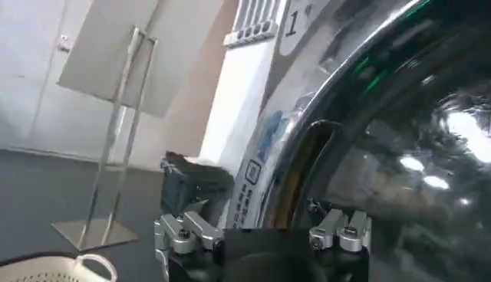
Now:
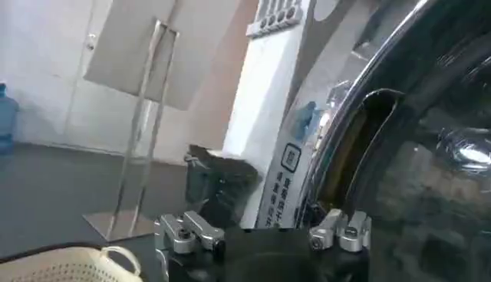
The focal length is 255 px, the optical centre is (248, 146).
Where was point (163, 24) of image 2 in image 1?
[141, 33]
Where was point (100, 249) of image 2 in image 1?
[74, 258]
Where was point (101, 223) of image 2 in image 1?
[72, 232]
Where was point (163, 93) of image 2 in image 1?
[139, 100]
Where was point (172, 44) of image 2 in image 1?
[150, 52]
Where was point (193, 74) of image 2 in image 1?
[171, 82]
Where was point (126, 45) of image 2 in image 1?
[103, 52]
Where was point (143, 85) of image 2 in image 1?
[119, 91]
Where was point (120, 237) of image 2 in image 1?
[92, 246]
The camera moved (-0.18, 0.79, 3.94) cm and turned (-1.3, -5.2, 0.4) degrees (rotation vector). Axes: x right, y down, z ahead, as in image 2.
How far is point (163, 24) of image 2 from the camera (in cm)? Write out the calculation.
Match in image 1: (141, 33)
Lens distortion: small
Corrected for the turn = (141, 33) rotated by (1.3, 5.2, -0.4) degrees = (166, 31)
Disparity in y = 31 - 24 = 7 px, too small to triangulate
Depth ~ 118.2 cm
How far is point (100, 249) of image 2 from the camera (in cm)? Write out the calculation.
Match in image 1: (74, 258)
Lens distortion: small
Corrected for the turn = (74, 258) rotated by (1.3, 5.2, -0.4) degrees = (108, 246)
Disparity in x = 108 - 100 = 8 px, too small to triangulate
Depth ~ 66.0 cm
